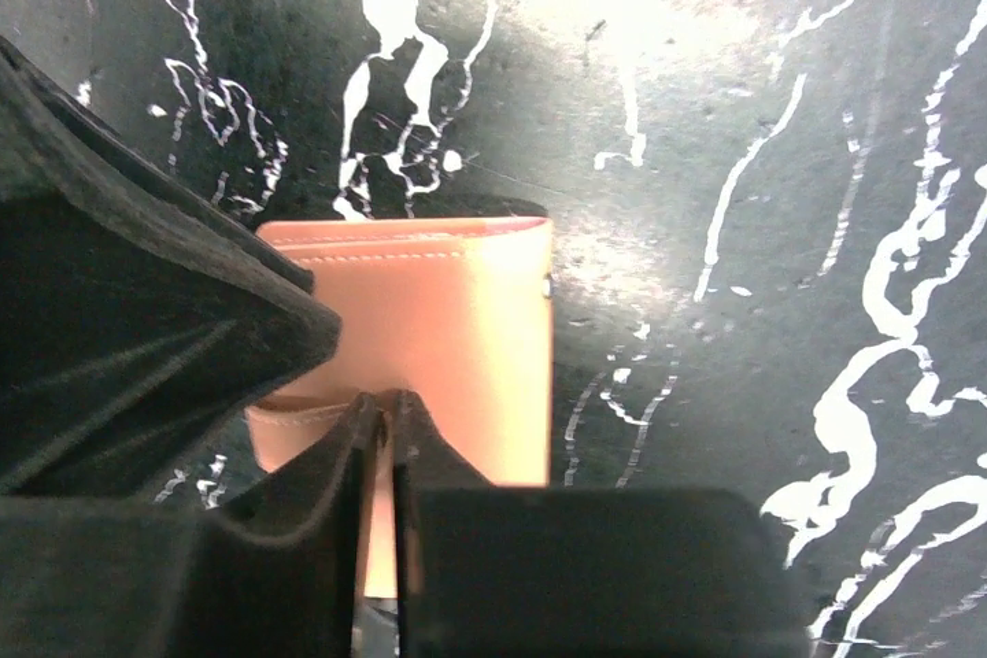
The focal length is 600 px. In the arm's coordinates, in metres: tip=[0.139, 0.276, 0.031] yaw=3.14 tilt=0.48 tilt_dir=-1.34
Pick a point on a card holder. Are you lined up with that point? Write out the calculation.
Card holder: pixel (432, 284)
Where the gripper would land: (394, 369)
Error right in the picture: about 0.012 m
Error up in the picture: about 0.030 m
Picture right, in the arm's axes = (cos(yaw), sin(yaw)) = (cos(3.14), sin(3.14)) = (-1.000, 0.002)
Picture up, in the arm's axes = (-sin(yaw), cos(yaw)) = (-0.002, -1.000)
Move = error right * picture right + error up * picture up = 0.012 * (-1.000, 0.002) + 0.030 * (-0.002, -1.000) = (-0.012, -0.030) m
Goal = tip + move = (0.139, 0.276) + (-0.012, -0.030) = (0.127, 0.246) m
Distance to move = sqrt((-0.012)^2 + (-0.030)^2) = 0.032 m
Lined up (within 0.02 m)? 0.032 >= 0.02, so no
